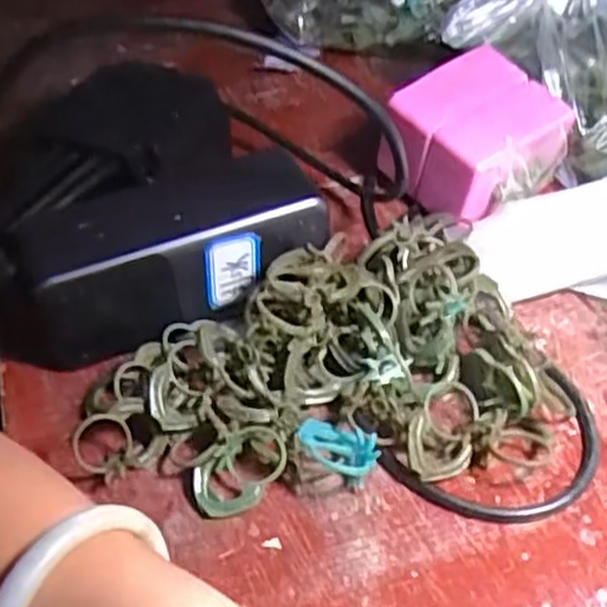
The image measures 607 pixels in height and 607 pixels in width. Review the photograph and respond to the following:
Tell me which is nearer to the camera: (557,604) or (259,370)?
(557,604)

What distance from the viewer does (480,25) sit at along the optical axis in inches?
16.95

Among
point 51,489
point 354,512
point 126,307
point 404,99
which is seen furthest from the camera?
point 404,99

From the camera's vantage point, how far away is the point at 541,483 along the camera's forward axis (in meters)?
0.30

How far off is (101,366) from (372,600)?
157mm

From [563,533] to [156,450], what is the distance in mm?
156

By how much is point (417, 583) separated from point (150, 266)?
0.16 meters

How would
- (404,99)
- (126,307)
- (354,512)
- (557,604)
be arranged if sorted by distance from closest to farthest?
(557,604)
(354,512)
(126,307)
(404,99)

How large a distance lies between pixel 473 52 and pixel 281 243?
15.4 cm

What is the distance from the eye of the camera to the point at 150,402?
30.9 cm

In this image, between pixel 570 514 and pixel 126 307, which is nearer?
pixel 570 514

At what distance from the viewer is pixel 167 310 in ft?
1.11

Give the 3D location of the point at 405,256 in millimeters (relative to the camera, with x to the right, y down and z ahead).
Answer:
(45, -21, 359)

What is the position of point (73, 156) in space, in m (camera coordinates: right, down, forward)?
(-0.113, -0.072, 0.393)

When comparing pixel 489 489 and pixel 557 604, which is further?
pixel 489 489

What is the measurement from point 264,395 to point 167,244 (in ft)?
0.24

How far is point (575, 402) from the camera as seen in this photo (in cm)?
31.9

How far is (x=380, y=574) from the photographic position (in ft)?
0.90

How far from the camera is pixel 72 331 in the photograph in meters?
0.33

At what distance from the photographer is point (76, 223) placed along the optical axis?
1.101 ft

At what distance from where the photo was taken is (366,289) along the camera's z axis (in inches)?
13.19

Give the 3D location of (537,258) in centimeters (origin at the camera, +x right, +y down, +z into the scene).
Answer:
(10.7, -2.0, 37.0)

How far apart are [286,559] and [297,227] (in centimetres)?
13.8
